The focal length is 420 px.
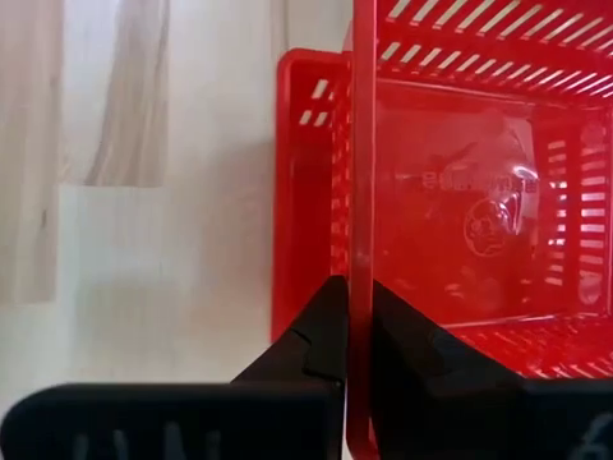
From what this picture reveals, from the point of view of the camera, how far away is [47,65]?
0.176 metres

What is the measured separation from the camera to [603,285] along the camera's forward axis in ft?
0.692

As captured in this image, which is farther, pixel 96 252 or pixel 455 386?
pixel 96 252

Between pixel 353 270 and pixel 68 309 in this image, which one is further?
pixel 68 309

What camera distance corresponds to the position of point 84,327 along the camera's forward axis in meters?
0.171

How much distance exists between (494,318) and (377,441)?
14.2cm

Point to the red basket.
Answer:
[501, 219]

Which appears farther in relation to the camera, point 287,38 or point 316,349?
point 287,38

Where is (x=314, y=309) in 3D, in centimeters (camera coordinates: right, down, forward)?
(0.2, 1.6, 8.4)

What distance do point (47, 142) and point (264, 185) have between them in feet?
0.299

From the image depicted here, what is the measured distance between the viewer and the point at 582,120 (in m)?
0.209

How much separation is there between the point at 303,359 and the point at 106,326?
138 millimetres

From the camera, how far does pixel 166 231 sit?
182mm

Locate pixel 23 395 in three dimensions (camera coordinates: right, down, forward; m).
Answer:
(-0.110, 0.065, 0.164)

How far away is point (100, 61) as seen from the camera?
0.593ft

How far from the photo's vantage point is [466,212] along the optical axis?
19.6 centimetres

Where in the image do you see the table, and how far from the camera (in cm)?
[105,192], 17.7 cm

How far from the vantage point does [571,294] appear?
209mm
